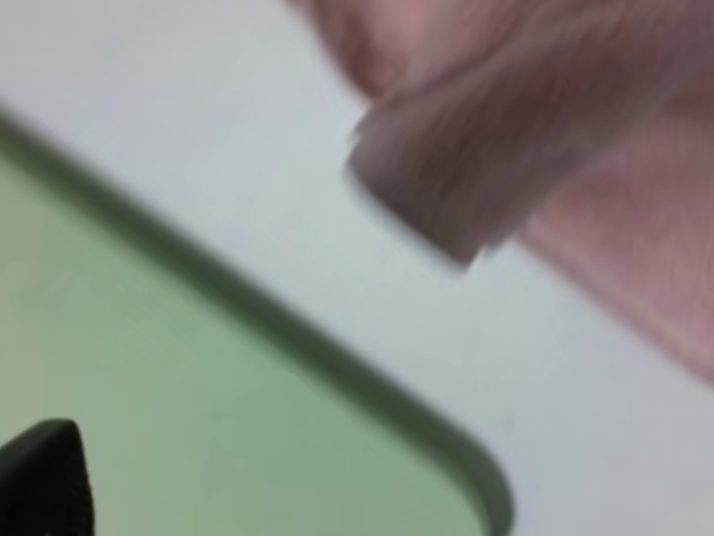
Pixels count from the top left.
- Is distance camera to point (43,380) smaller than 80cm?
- Yes
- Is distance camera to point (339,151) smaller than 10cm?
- No
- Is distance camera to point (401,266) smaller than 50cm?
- Yes
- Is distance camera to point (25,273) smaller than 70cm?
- Yes
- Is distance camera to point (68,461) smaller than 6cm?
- No
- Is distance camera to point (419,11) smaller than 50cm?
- Yes
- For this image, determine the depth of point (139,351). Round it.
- 29cm.
